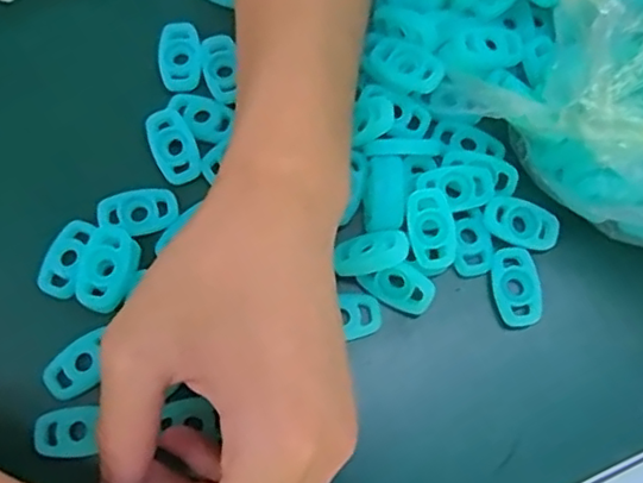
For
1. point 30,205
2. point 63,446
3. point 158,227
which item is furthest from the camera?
point 30,205

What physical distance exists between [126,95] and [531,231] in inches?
8.59

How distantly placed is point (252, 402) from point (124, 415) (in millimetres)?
49

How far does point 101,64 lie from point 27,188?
0.07m

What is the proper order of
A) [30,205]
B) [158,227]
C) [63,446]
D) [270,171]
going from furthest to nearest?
1. [30,205]
2. [158,227]
3. [63,446]
4. [270,171]

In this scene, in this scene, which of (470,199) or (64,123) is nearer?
(470,199)

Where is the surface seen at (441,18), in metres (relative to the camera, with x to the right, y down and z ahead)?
(0.051, -0.095, 0.293)

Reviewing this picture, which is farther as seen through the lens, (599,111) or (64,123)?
(64,123)

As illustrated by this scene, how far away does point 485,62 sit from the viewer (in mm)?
291

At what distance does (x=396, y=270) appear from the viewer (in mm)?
272

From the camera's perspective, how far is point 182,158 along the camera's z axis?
291mm

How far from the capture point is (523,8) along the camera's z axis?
30.7 cm

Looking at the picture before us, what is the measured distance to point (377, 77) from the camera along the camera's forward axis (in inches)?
11.52

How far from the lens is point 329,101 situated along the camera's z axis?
249 millimetres

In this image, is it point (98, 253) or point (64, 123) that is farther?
point (64, 123)

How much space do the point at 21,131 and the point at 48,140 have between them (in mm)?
14

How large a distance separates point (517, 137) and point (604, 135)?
0.06 meters

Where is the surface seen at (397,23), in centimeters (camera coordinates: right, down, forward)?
(3.2, -9.3, 29.2)

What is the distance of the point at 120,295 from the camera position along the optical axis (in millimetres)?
270

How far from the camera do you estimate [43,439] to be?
258 mm

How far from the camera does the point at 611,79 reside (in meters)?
0.22

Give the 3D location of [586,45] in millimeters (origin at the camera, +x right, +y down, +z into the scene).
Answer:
(86, -64, 223)

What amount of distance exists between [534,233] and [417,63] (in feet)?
0.28
